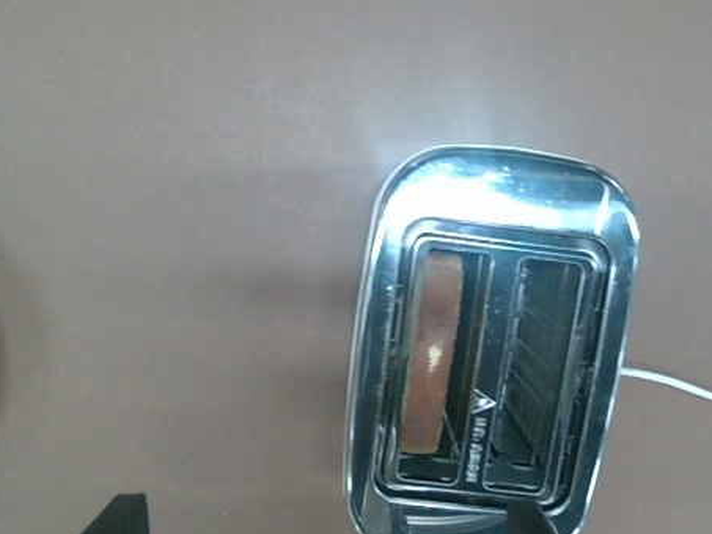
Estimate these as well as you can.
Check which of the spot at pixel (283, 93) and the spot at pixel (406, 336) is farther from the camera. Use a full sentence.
Comparing the spot at pixel (406, 336) and the spot at pixel (283, 93), the more distant object is the spot at pixel (283, 93).
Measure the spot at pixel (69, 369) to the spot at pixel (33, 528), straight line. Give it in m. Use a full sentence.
The real-world distance between the spot at pixel (69, 369) and the spot at pixel (33, 528) is approximately 0.158 m.
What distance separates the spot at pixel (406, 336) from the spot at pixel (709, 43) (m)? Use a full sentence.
In the real scene, the spot at pixel (406, 336) and the spot at pixel (709, 43) are separated by 0.375 m, point to point.
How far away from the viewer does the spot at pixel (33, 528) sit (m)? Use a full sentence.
In camera coordinates, the spot at pixel (33, 528) has a depth of 0.554 m.
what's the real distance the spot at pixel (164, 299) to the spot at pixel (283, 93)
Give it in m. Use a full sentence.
In the real scene, the spot at pixel (164, 299) and the spot at pixel (283, 93) are separated by 0.202 m, point to point.
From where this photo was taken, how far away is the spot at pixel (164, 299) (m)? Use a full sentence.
From the viewpoint of this photo, the spot at pixel (164, 299) is 0.528 m away.
